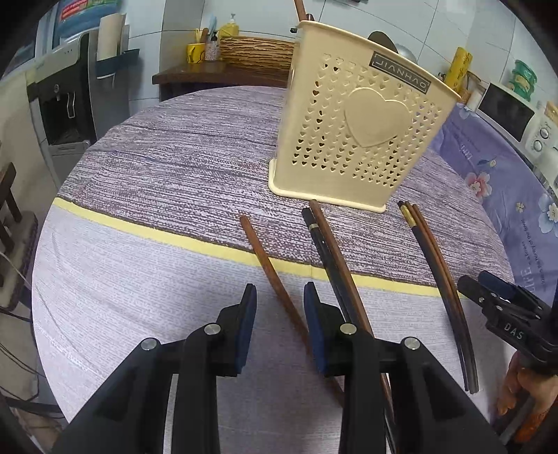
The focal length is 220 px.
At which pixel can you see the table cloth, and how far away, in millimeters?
[174,167], 201 millimeters

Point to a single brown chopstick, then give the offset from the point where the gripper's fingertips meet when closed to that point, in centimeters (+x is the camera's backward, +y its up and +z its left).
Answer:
(264, 258), offset (-2.5, 1.7, 1.0)

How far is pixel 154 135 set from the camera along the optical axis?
9.23 inches

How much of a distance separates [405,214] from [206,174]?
0.755ft

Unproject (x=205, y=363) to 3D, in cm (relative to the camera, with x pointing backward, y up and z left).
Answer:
(-5.7, -4.2, 2.4)

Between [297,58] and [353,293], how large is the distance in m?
0.17

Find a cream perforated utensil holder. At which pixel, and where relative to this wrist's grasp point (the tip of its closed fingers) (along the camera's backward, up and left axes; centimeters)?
[359, 132], offset (-1.6, 11.5, -6.3)

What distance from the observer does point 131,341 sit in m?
0.10

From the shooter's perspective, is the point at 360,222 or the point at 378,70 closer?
the point at 378,70

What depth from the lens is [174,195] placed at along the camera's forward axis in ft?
0.58

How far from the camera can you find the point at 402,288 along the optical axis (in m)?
0.16

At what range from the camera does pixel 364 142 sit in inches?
6.04

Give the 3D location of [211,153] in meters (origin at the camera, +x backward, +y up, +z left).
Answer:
(-0.223, 0.092, 0.077)

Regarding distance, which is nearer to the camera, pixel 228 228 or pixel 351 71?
pixel 351 71

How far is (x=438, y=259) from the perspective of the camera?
0.19m

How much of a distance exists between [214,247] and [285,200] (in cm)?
8.2

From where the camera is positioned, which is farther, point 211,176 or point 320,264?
point 211,176

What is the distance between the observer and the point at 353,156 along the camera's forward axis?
16.7 cm

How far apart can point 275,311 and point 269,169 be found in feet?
0.48

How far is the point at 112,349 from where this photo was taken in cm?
9.0

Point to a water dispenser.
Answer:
[66,101]
